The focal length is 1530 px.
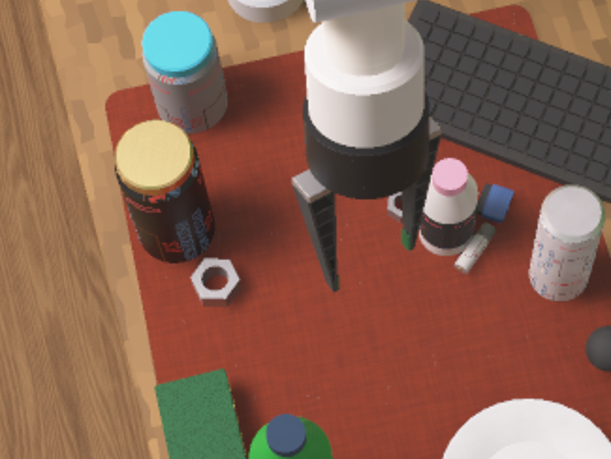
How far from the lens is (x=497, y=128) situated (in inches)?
56.48

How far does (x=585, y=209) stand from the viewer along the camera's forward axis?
126.5 centimetres

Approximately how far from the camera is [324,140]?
917mm

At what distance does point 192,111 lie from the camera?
1.428m

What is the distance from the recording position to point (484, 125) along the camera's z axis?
143.7 cm

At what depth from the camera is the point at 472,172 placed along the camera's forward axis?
1.436 metres

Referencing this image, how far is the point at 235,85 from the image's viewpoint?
1.491 metres

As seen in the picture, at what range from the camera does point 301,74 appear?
4.894 feet
